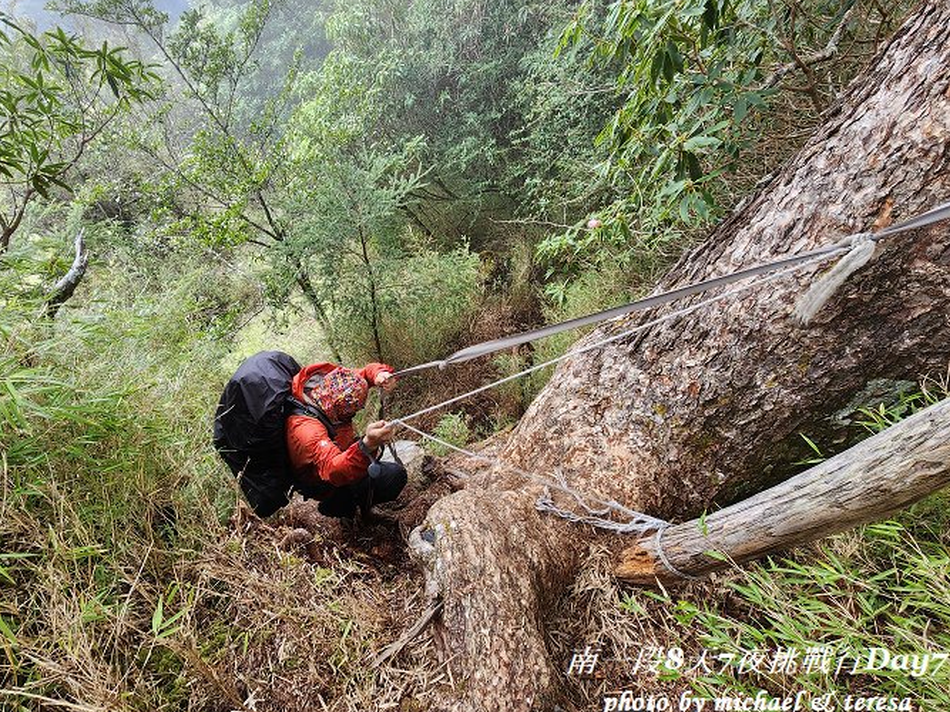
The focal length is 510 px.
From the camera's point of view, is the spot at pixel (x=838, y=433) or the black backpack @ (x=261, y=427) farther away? The black backpack @ (x=261, y=427)
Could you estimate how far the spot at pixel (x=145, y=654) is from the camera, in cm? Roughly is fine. 136 cm
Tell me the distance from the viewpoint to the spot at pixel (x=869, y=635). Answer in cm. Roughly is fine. 126 cm
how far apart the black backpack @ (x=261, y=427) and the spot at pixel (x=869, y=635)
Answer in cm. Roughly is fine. 192 cm
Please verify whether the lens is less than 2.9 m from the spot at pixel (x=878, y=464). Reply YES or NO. YES
